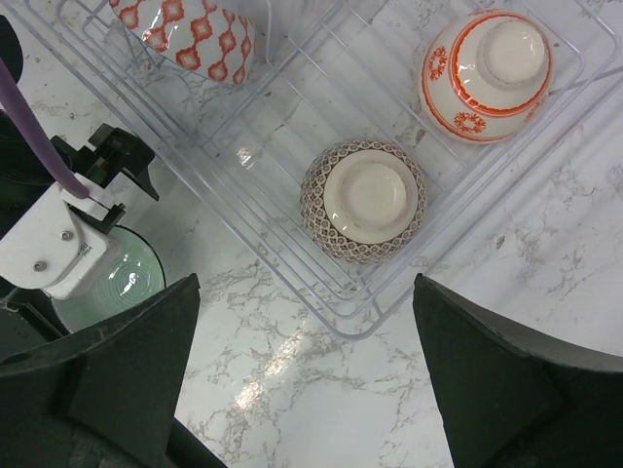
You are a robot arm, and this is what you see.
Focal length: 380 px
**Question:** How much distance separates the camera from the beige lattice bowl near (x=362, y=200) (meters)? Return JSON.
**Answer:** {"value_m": 0.289}

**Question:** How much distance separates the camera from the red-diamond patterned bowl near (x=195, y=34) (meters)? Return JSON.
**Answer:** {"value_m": 0.263}

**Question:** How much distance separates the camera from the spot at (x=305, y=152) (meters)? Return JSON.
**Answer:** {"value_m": 0.378}

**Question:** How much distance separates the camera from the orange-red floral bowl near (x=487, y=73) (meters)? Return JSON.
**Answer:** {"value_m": 0.289}

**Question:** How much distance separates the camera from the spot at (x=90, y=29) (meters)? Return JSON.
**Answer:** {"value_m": 0.394}

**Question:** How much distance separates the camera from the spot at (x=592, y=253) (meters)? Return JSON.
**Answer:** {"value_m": 0.359}

